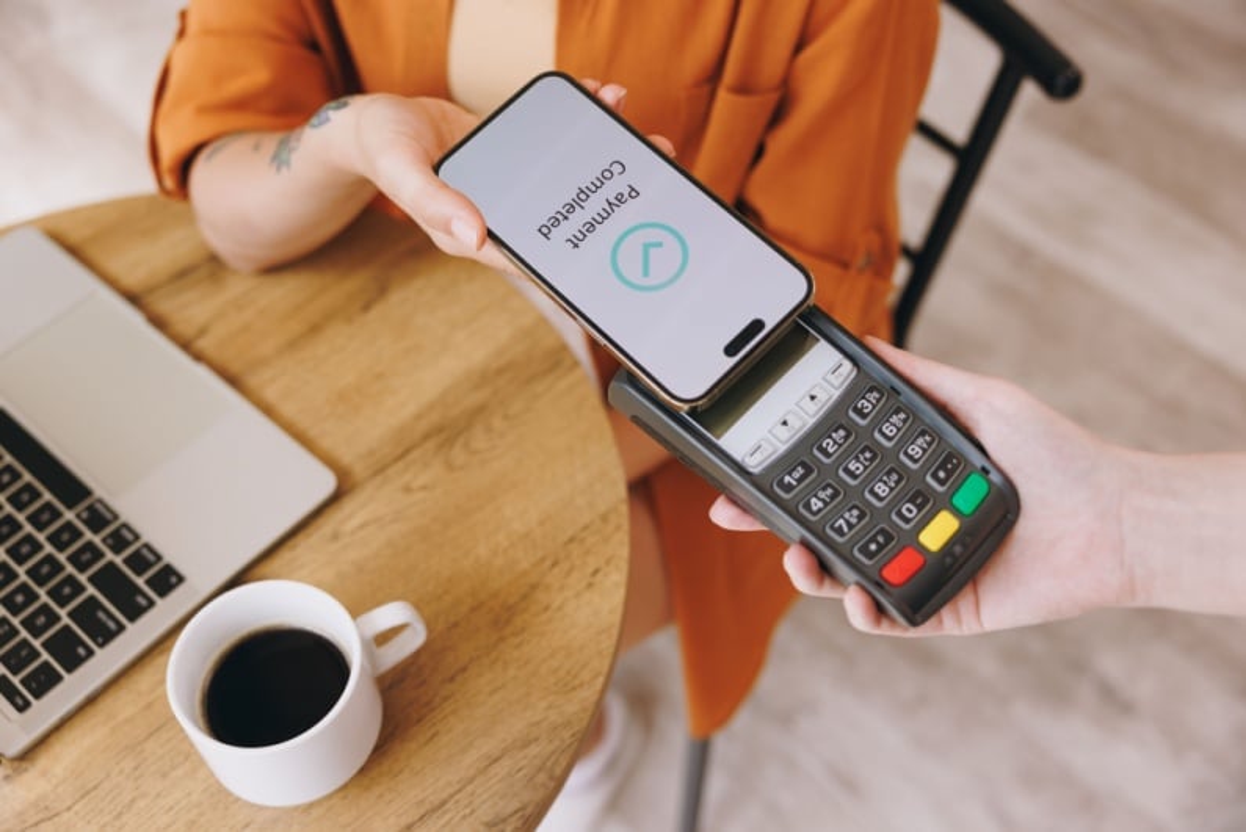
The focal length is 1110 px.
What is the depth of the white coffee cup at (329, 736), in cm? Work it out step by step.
Opposite edges: (174, 644), (424, 644)
True size: about 11.8 cm
Size in pixels = 424 - 174 = 250 px
Depth = focal length * true size / size in pixels = 1110 * 11.8 / 250 = 52.4 cm
